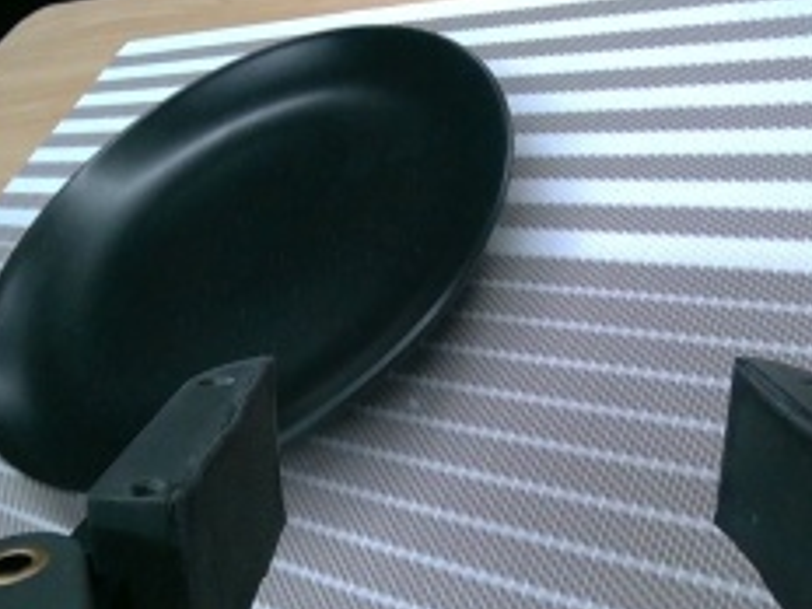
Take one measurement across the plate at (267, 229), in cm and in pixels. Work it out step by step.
Actual span ~ 20.2 cm
Edge pixels: (7, 456), (477, 64)
Span in pixels = sqrt((477 - 7)**2 + (456 - 64)**2) = 612 px
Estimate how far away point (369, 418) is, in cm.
23.0
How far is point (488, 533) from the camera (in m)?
0.194
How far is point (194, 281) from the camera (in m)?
0.292
